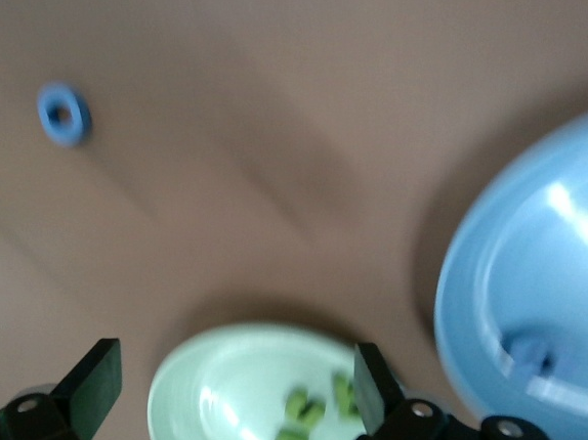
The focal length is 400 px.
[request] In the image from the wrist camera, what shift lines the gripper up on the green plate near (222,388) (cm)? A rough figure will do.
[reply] Left 2 centimetres, down 8 centimetres
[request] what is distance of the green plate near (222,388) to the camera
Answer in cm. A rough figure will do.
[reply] 29 centimetres
